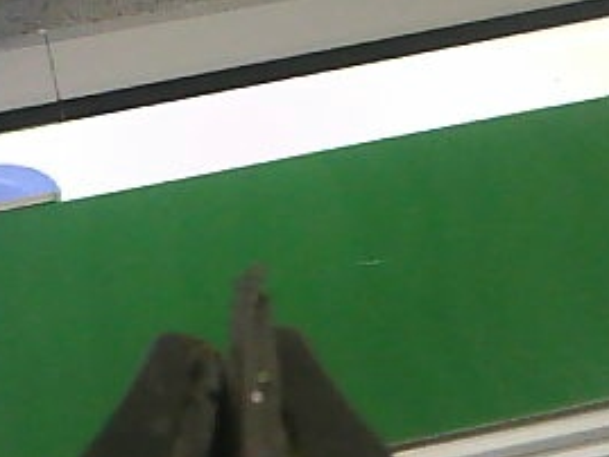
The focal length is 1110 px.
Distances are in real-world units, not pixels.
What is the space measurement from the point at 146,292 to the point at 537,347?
5.15 inches

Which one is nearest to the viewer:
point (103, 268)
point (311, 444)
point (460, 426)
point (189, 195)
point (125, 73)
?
point (311, 444)

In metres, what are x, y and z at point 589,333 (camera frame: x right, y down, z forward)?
(0.087, 0.032, 0.354)

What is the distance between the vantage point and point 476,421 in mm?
330

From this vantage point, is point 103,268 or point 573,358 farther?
point 103,268

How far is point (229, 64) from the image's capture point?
61.6cm

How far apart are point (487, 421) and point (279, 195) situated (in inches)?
5.08

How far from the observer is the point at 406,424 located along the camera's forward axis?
331 mm

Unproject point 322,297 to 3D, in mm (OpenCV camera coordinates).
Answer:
(6, 23, 376)

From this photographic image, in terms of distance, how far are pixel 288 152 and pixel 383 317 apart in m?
0.211

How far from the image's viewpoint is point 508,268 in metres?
0.379

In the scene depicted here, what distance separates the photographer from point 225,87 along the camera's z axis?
0.623 meters

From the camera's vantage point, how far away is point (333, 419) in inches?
3.60

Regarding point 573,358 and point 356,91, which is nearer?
point 573,358

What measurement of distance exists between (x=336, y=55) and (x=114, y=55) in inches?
5.00

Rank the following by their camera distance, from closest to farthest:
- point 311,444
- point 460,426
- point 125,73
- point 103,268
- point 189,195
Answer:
point 311,444 < point 460,426 < point 103,268 < point 189,195 < point 125,73

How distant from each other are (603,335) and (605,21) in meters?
0.339

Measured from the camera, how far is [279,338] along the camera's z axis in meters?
0.107

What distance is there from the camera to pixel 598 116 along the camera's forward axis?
445 millimetres

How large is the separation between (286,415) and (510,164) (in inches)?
13.56

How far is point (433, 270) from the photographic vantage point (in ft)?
1.250

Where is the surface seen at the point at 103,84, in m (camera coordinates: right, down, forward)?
(-0.111, -0.079, 0.603)

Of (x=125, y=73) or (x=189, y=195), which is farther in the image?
(x=125, y=73)
